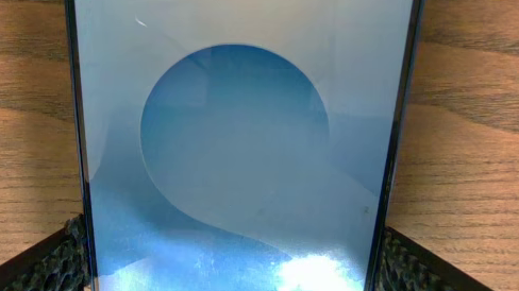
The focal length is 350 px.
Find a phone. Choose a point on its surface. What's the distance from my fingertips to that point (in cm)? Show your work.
Where the fingertips would meet: at (226, 246), depth ≈ 9.5 cm
Phone: at (243, 30), depth ≈ 7.3 cm
Forward = object depth - fingertip depth = 7.3 - 9.5 = -2.2 cm
Right of the fingertips ≈ 0.4 cm
Down from the fingertips ≈ -5.4 cm
Total distance = √(forward² + right² + down²) = √((-2.2)² + 0.4² + (-5.4)²) = 5.8 cm
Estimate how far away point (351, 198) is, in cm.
8.4
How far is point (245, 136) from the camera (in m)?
0.080
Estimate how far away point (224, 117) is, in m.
0.079
